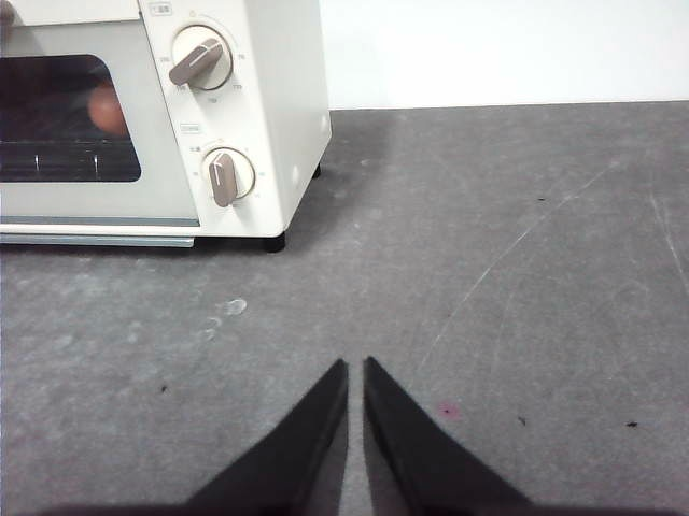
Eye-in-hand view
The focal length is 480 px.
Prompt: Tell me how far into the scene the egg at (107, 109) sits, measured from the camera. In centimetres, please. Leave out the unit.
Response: 32.4

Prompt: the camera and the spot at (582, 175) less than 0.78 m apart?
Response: yes

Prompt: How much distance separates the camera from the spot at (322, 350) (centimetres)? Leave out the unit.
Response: 29.7

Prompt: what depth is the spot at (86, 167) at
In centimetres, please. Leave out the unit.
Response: 35.2

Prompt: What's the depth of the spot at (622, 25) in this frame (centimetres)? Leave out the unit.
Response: 60.2

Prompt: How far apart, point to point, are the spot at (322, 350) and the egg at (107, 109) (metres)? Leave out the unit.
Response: 0.214

